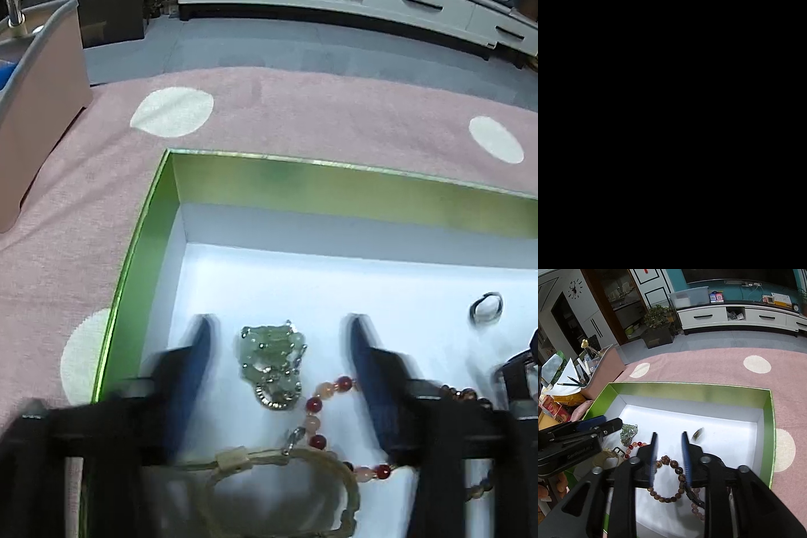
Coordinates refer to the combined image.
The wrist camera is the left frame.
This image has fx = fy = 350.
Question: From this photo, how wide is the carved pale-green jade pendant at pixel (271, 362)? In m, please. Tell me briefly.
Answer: Somewhere near 0.029 metres.

